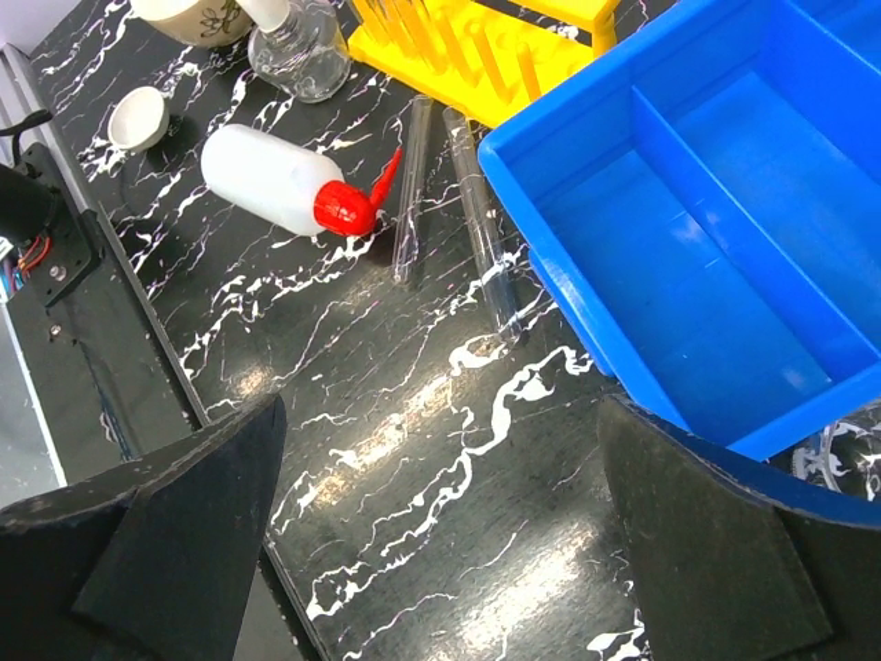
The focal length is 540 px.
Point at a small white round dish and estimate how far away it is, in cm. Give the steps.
Location: (139, 120)
Edges: (115, 145), (163, 98)
Size in the image = sqrt((163 - 115)^2 + (145 - 98)^2) = 67 px
Physical size ≈ 6.4 cm
Depth = focal length * physical size / size in the image = 540 * 6.4 / 67 = 51.6 cm
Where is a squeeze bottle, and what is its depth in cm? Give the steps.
Location: (282, 182)
Edges: (290, 230), (302, 148)
Size in the image = sqrt((302 - 290)^2 + (230 - 148)^2) = 83 px
Physical size ≈ 5.8 cm
Depth = focal length * physical size / size in the image = 540 * 5.8 / 83 = 37.7 cm
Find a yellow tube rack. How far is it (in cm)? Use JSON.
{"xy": [490, 88], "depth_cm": 37.7}
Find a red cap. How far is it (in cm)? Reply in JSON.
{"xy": [344, 210], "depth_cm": 35.9}
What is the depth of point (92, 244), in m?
0.498
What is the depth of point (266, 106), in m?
0.473
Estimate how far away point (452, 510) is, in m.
0.323
